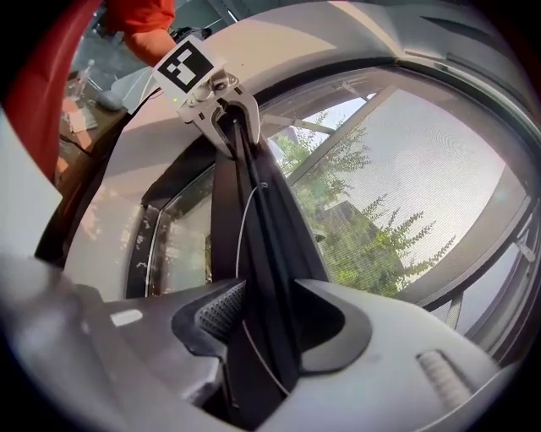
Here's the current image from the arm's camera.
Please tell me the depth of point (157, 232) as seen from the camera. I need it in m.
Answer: 0.560 m
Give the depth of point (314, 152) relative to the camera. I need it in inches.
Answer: 21.3 in
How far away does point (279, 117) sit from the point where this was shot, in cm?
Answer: 39.5 cm
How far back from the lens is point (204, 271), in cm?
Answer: 79.8 cm
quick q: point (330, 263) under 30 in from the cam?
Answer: yes
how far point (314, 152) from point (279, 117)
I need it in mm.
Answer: 231 mm
